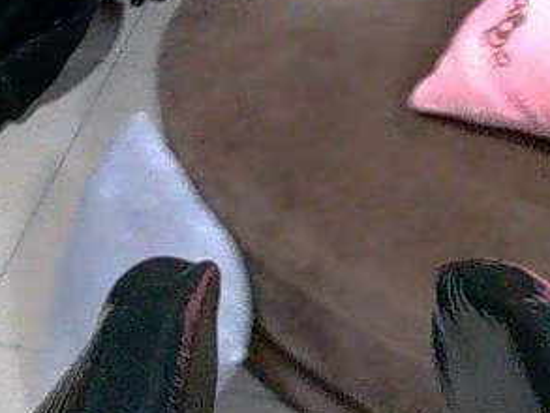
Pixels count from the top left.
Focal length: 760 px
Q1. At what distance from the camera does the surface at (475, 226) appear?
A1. 58.1 centimetres.

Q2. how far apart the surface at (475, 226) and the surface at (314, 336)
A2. 16.0 centimetres.

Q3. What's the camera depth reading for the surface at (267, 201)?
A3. 63.3 centimetres.

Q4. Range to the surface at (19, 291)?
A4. 101.6 centimetres.

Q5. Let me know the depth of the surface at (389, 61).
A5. 69.4 centimetres.

